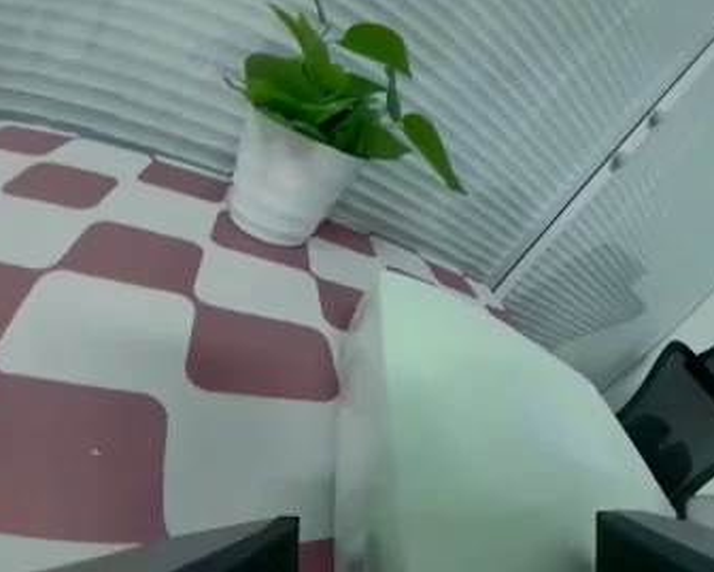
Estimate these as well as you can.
distance to the surface at (283, 126) minus distance to the panel at (474, 568):
17.1cm.
the surface at (190, 483) camera range:
11.1cm.
depth offset the surface at (681, 177) relative to the surface at (196, 245):
25.1cm.
which farther the surface at (702, 298) or the surface at (245, 211):
The surface at (702, 298).
real distance the surface at (245, 211) to the surface at (283, 126):
8.1cm.
